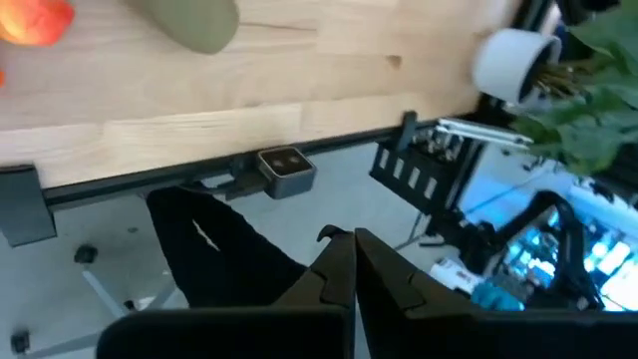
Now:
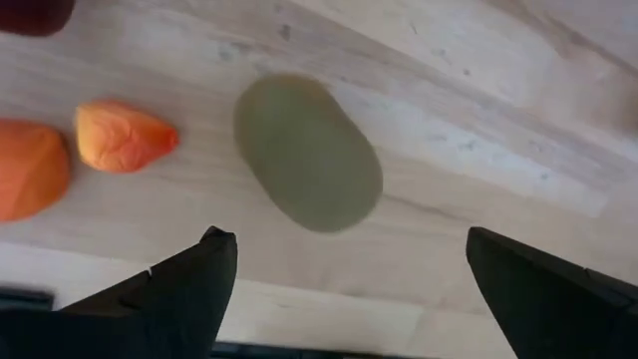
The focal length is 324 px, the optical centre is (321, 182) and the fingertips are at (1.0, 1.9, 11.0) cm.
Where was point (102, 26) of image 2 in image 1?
out of view
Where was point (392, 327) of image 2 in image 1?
[285, 124]
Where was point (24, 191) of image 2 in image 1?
out of view
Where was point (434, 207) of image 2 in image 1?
[284, 24]
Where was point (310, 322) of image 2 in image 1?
[229, 134]
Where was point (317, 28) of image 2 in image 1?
out of view
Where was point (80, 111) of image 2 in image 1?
out of view
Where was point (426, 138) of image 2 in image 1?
out of view
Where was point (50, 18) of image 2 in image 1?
out of view
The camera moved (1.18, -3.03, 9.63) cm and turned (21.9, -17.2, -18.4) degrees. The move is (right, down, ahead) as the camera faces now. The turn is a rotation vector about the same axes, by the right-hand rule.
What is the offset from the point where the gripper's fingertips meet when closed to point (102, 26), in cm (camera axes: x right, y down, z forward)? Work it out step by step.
Match in image 1: out of view, so can't triangulate
Depth by eye ≈ 13.1 cm
Right of the camera ≈ -9.0 cm
Down from the camera ≈ -6.4 cm
From the fingertips = (right, down, depth) - fingertips = (-9.0, -6.4, 13.1) - (1.0, 1.9, 11.0) = (-10.0, -8.3, 2.1) cm
Between the fingers? no
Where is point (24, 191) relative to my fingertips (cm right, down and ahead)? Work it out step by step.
Match in image 1: out of view, so can't triangulate
Depth by eye ≈ 11.7 cm
Right of the camera ≈ -10.9 cm
Down from the camera ≈ 0.3 cm
From the fingertips = (right, down, depth) - fingertips = (-10.9, 0.3, 11.7) - (1.0, 1.9, 11.0) = (-11.9, -1.6, 0.7) cm
Between the fingers? no
